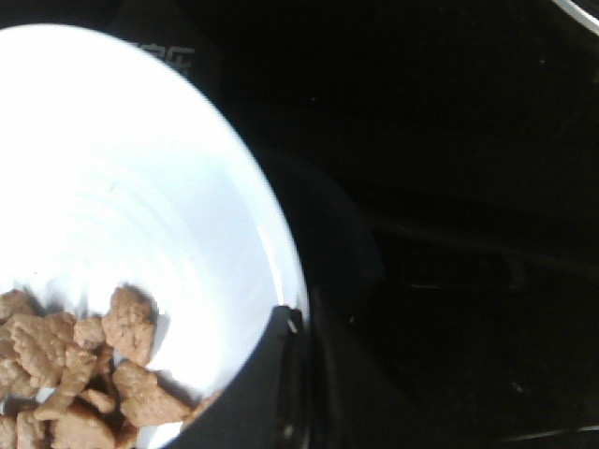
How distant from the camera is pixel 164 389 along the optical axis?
0.135m

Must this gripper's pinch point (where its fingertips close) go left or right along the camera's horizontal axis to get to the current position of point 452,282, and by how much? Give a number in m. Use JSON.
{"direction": "right", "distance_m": 0.050}

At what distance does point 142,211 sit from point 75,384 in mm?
57

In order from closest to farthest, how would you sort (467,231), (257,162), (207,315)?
(207,315)
(467,231)
(257,162)

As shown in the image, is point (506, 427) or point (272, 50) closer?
point (506, 427)

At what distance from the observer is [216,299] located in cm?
13.3

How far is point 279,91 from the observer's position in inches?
7.33

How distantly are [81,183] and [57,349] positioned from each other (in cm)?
5.1

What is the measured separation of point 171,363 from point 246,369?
0.204 feet

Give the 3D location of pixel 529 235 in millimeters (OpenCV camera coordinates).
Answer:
(75, 7, 150)

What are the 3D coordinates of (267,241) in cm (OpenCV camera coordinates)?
(-0.8, 0.7, 11.9)

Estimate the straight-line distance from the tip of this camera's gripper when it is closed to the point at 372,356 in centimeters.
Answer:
5.3

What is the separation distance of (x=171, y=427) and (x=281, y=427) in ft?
0.265

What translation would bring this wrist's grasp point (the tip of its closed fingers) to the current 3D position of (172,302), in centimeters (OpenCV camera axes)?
(-4.0, -0.5, 2.2)

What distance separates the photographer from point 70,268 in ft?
0.489

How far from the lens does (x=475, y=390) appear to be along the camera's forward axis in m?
0.150

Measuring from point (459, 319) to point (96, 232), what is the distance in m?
0.121

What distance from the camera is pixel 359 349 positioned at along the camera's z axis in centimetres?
8.9

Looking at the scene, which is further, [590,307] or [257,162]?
[257,162]

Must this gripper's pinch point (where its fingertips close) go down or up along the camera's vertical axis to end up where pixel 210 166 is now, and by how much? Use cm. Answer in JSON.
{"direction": "up", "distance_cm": 4.5}

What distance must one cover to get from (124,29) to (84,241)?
117 mm

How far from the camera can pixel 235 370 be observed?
0.126 meters

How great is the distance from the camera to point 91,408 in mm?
132

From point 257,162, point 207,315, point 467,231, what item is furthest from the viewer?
point 257,162

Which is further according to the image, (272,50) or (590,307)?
(272,50)

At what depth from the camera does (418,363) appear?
157 millimetres

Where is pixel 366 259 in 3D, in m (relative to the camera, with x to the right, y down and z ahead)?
(0.025, 0.017, 0.166)
